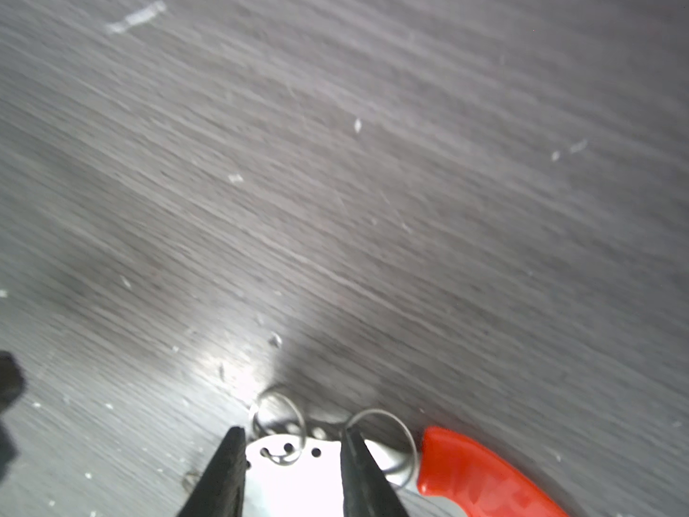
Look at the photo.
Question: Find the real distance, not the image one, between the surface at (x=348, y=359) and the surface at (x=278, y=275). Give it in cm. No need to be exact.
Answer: They're about 3 cm apart.

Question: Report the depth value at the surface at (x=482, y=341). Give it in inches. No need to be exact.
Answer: It's about 4 in away.

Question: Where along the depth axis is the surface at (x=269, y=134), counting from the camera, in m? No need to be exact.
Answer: Approximately 0.10 m.

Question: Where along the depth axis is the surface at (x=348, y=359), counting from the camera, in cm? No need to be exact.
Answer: I'd say 11 cm.

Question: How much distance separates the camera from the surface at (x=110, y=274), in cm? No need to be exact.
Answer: Maybe 11 cm.

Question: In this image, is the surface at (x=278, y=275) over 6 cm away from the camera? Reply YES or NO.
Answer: YES

